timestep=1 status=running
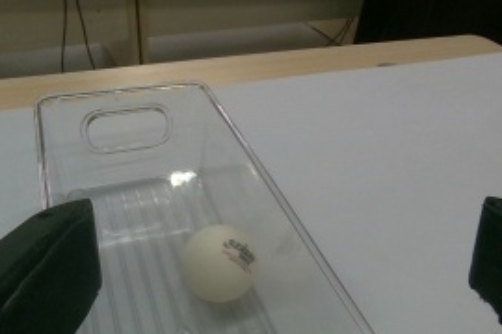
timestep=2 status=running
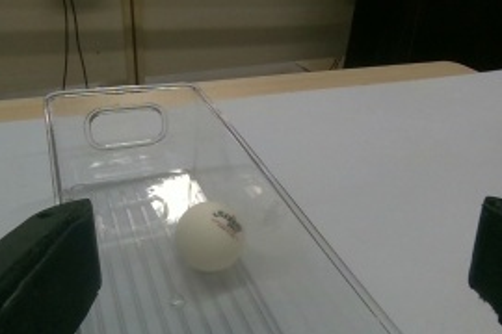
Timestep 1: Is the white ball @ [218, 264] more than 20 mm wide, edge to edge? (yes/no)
Yes

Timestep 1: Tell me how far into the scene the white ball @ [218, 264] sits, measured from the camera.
199 mm

